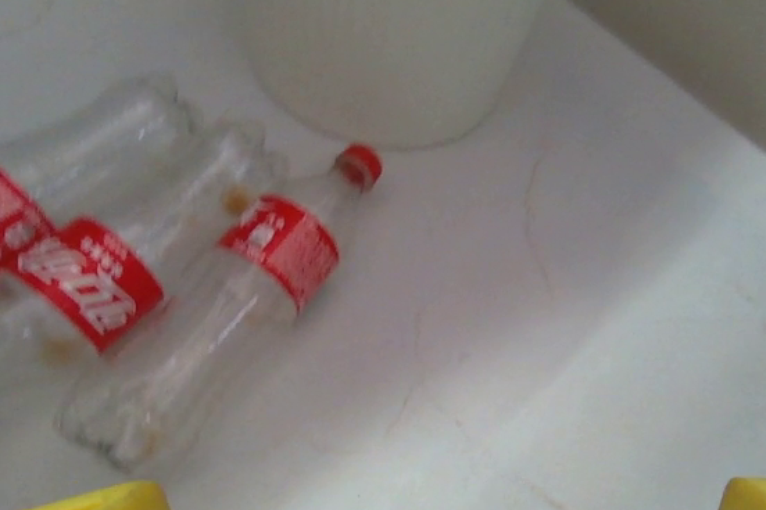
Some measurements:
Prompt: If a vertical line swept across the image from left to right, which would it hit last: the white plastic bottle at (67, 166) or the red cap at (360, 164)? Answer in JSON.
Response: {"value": "the red cap"}

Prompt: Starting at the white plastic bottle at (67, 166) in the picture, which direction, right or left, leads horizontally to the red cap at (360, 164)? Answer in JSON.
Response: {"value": "right"}

